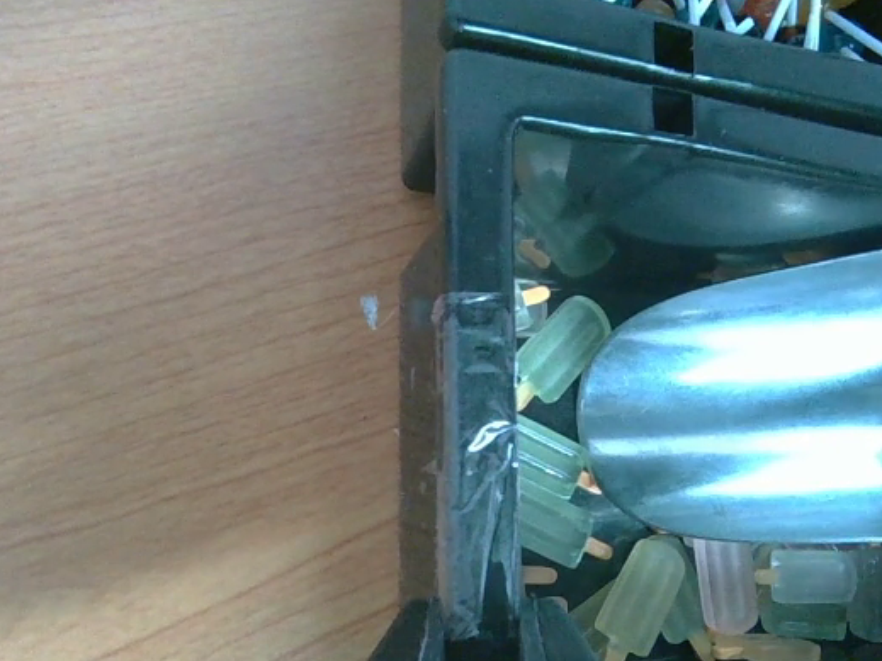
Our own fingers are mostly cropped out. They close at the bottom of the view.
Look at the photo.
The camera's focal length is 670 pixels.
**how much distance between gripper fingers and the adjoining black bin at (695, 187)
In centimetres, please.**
I estimate 8.5 cm.

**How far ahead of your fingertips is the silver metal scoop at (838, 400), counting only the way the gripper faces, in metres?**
0.051 m forward.

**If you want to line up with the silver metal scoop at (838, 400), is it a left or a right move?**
Going by the photo, right.

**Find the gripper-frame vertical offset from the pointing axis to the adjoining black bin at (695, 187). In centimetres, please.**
It's 5.6 cm up.

